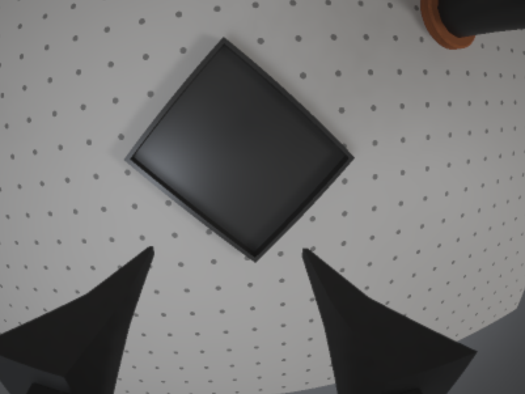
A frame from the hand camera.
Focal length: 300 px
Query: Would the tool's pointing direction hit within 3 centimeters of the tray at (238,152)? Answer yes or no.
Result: yes
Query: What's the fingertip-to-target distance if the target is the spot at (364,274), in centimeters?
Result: 29.7
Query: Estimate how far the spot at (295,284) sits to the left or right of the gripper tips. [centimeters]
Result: right 8.6
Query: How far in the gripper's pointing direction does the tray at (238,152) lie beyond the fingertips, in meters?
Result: 0.179
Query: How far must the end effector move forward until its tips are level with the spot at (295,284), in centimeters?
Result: 17.6
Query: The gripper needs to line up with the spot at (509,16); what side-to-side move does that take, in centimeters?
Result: right 25.6
